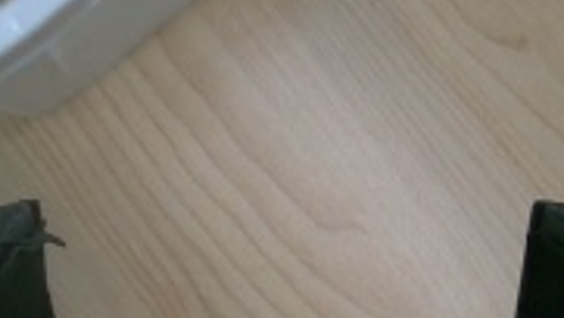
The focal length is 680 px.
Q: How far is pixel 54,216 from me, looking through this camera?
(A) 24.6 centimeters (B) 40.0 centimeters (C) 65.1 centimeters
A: (A)
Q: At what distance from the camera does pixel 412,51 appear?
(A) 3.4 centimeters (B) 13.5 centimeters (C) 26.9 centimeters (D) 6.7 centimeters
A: (C)
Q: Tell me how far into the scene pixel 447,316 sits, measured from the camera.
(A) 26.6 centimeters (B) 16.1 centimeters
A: (A)
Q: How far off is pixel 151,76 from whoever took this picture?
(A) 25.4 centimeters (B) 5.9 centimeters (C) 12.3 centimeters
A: (A)
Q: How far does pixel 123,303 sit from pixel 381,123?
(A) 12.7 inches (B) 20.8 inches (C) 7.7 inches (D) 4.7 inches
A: (D)
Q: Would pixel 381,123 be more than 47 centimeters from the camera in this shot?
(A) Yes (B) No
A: (B)
